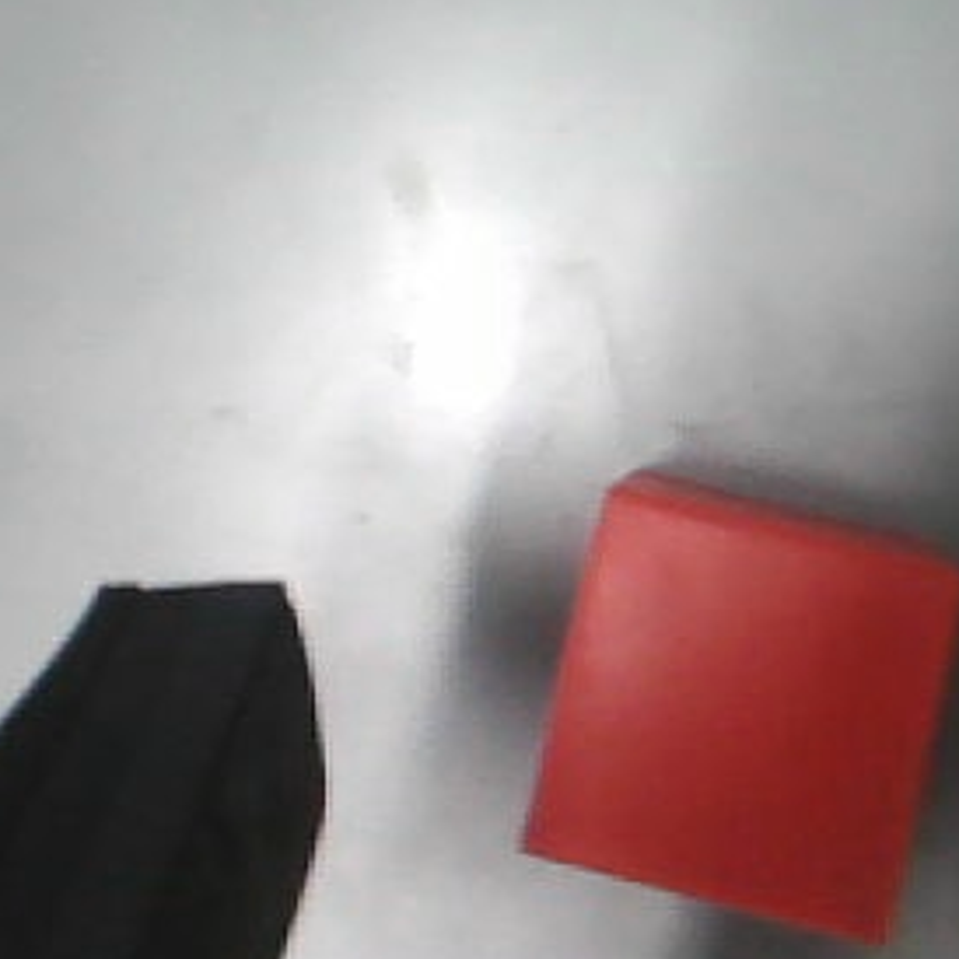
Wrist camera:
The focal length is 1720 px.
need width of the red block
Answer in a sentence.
The red block is roughly 36 mm across.
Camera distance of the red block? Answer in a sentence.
The range from the camera to the red block is 166 mm.
